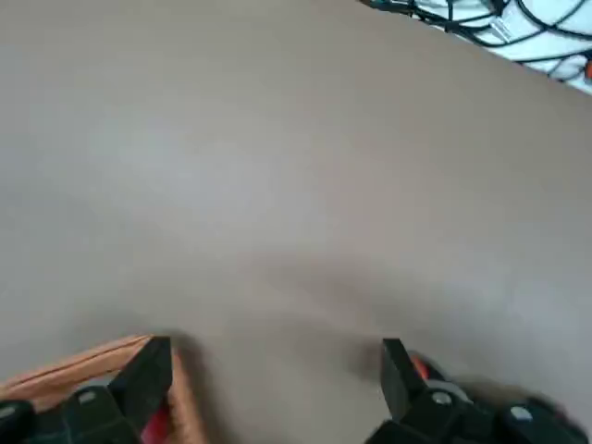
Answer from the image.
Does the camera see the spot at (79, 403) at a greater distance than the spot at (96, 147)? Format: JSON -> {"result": false}
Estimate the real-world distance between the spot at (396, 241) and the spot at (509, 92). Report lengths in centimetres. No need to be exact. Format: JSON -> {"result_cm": 23}
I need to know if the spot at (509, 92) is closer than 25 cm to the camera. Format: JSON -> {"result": false}
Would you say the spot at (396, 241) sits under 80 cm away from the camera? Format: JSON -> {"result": true}
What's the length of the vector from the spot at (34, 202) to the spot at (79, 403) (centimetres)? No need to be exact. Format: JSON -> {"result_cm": 43}
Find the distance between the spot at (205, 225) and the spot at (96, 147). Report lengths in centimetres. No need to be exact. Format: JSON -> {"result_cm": 16}
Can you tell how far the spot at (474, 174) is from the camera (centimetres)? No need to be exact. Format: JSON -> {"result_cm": 43}
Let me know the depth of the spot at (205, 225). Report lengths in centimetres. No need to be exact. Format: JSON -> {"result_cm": 43}
